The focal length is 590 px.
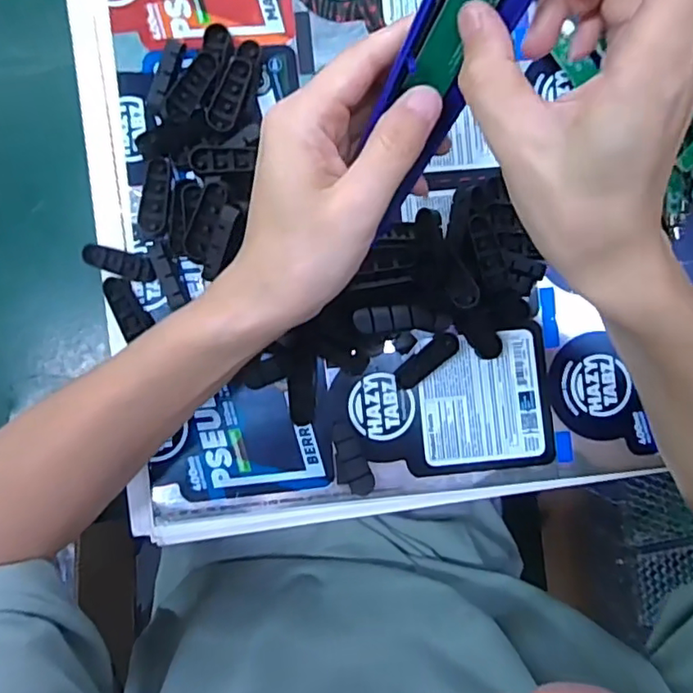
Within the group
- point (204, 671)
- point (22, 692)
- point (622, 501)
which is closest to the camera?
point (22, 692)

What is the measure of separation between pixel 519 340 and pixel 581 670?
207mm

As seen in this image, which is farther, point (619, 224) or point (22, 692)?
point (22, 692)

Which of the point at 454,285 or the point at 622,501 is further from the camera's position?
the point at 622,501

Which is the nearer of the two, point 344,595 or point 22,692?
point 22,692

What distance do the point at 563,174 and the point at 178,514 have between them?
292 mm

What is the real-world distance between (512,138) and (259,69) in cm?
21.3

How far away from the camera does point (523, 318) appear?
390 millimetres

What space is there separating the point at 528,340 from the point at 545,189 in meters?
0.175

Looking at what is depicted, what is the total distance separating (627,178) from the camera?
22.1cm

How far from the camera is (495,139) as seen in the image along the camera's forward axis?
0.235m

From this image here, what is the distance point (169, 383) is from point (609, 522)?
68.2 cm

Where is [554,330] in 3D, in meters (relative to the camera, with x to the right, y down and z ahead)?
(0.138, -0.011, 0.393)

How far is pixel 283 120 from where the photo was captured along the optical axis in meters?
0.240

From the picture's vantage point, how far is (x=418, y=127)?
0.249 metres

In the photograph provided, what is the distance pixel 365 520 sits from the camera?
0.504m

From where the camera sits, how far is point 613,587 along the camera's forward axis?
0.783m

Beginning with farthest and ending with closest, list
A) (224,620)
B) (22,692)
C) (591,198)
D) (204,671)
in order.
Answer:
(224,620)
(204,671)
(22,692)
(591,198)

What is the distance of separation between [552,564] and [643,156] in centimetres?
82.4

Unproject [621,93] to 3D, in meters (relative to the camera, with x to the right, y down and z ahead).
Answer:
(0.094, -0.087, 0.203)

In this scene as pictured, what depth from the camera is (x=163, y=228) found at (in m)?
0.374

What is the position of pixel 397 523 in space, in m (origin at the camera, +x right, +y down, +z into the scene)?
(0.045, 0.153, 0.514)

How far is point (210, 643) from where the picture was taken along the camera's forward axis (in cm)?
38.6
